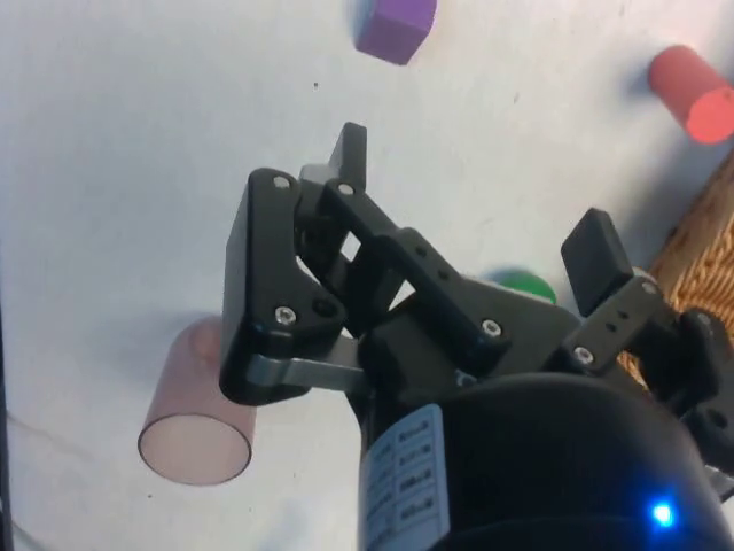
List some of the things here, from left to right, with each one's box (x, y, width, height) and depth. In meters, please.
1. pink transparent cup: [138, 317, 118, 169], 0.420 m
2. purple block: [357, 0, 80, 65], 0.352 m
3. green round object: [497, 270, 60, 34], 0.456 m
4. brown wicker basket: [620, 152, 114, 230], 0.393 m
5. red cylinder: [648, 45, 86, 100], 0.340 m

